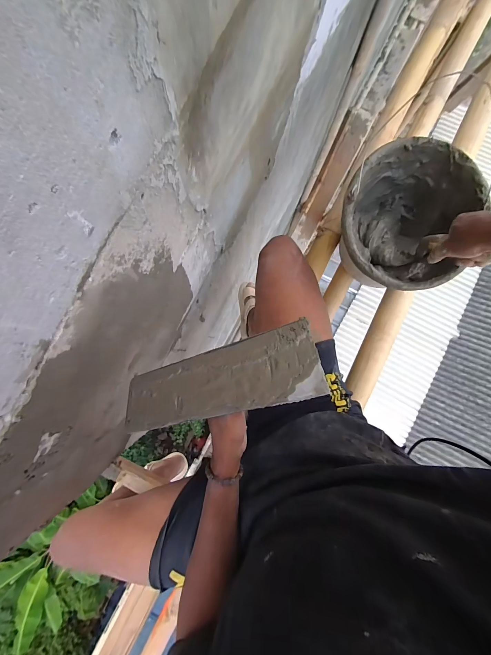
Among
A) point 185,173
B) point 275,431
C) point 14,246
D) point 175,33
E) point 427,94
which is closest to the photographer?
point 14,246

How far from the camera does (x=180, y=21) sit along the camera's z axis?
0.715ft

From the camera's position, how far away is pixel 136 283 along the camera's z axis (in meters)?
0.35

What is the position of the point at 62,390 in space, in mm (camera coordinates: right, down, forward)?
(-202, 69, 303)

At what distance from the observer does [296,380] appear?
356mm

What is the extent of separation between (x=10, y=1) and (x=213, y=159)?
0.997 ft

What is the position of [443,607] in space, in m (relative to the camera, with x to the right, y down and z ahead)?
(0.107, 0.152, 0.148)

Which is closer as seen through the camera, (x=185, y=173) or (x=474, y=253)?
(x=185, y=173)

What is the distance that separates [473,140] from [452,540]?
0.92 meters

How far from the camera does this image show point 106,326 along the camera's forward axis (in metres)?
0.33

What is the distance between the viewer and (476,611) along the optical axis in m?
0.14

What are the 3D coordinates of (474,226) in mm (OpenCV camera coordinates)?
(321, -141, 382)

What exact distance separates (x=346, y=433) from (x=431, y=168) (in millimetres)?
559

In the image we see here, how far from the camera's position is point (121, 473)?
66.1 cm

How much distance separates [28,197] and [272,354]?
0.30 meters

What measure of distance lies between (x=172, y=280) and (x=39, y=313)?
0.857 ft

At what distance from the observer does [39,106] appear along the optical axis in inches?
5.93

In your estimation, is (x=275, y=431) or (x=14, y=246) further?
(x=275, y=431)

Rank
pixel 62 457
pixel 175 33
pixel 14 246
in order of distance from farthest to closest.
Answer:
pixel 62 457, pixel 175 33, pixel 14 246

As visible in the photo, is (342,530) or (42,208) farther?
(342,530)

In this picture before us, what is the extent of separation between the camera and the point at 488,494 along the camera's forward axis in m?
0.18

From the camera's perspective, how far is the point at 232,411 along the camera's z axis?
0.36 m
